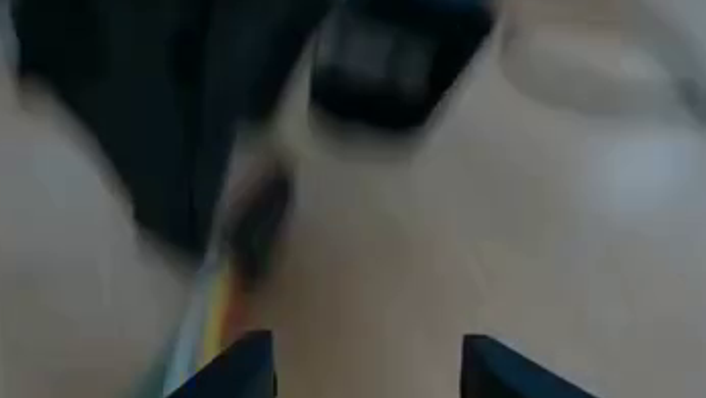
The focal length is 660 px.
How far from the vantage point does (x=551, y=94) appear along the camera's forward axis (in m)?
0.313

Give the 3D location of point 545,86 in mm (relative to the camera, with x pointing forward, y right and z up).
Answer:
(314, 87, 50)

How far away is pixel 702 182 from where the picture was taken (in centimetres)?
28.3

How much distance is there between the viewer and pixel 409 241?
0.848 ft

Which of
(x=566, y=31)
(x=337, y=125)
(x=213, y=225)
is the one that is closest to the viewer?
(x=213, y=225)

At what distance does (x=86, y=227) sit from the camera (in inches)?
9.29

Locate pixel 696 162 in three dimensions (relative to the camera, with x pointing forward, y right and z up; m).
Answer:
(0.292, 0.144, 0.015)

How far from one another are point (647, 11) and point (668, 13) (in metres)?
0.010

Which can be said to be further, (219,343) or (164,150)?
(219,343)

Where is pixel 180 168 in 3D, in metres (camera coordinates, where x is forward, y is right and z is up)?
(0.152, -0.040, 0.007)

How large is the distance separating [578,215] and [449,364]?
0.293ft

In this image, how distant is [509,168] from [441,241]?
5.1 centimetres

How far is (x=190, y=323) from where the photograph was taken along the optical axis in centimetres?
21.1

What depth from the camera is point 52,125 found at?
273 mm

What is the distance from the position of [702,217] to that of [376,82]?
0.466 feet

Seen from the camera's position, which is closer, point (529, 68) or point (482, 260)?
point (482, 260)

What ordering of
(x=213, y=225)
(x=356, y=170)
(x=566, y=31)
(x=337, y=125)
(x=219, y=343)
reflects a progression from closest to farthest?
1. (x=213, y=225)
2. (x=219, y=343)
3. (x=337, y=125)
4. (x=356, y=170)
5. (x=566, y=31)

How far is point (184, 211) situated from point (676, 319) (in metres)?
0.175

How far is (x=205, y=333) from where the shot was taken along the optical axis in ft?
0.680

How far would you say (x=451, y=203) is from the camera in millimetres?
273

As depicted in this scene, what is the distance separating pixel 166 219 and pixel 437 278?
0.121 m

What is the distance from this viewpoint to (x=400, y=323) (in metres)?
0.231

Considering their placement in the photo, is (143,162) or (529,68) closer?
(143,162)
